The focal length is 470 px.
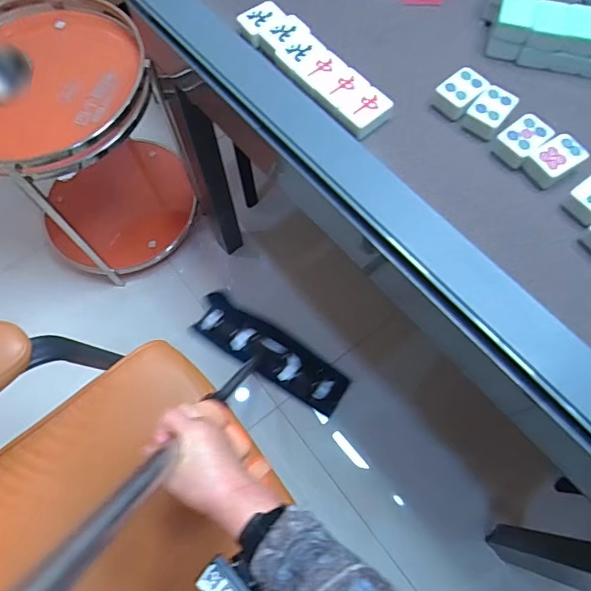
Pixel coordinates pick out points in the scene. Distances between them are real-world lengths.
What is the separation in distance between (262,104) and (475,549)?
1188mm

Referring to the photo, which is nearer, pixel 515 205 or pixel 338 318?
pixel 515 205

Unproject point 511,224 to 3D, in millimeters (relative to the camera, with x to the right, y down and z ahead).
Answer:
(244, -80, 532)

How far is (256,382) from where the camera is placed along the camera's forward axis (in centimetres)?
124.7

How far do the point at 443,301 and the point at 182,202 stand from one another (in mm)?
1279

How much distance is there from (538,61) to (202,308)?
3.261 feet

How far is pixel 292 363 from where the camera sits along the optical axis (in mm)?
1261

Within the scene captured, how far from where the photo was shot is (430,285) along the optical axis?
0.511 meters

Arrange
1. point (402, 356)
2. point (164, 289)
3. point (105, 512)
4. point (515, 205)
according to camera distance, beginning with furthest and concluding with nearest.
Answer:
point (164, 289), point (402, 356), point (515, 205), point (105, 512)

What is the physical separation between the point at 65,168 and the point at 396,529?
3.941 ft

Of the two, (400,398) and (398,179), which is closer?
(398,179)

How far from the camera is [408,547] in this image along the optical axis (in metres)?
1.274

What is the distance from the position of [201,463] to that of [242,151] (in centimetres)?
108.4

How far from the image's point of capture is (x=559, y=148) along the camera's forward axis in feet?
1.753

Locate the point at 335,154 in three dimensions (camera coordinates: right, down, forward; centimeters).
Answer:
(4.9, -17.3, 57.9)

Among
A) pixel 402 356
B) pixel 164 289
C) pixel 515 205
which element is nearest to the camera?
pixel 515 205

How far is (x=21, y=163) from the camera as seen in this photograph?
2.845 ft

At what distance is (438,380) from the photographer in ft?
3.935

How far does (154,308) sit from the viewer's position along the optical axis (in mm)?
1368

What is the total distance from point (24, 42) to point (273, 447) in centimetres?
110.4

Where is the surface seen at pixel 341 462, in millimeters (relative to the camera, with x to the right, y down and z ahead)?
(122, 439, 1241)

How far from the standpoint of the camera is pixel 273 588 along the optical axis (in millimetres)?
378

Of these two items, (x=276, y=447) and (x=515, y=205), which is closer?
(x=515, y=205)
